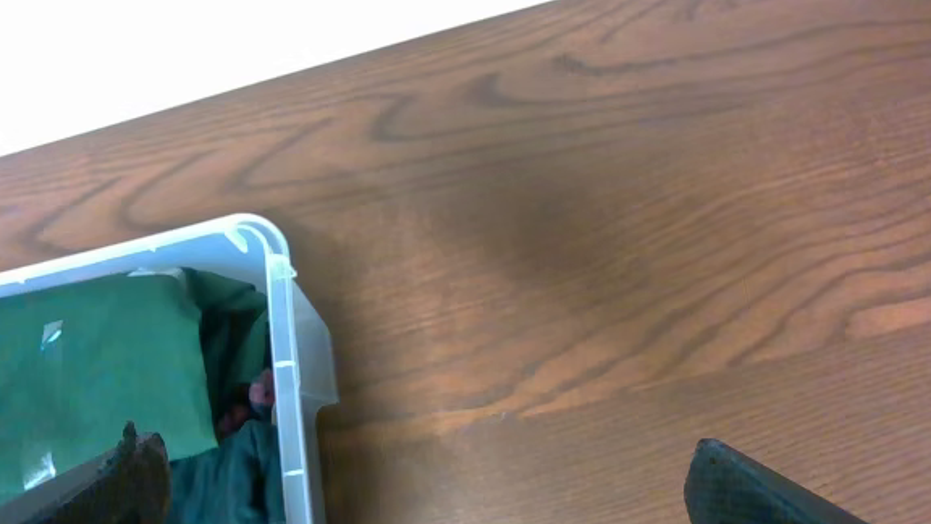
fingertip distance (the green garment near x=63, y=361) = 26 cm
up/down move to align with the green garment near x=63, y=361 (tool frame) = down by 8 cm
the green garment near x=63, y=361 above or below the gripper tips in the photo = above
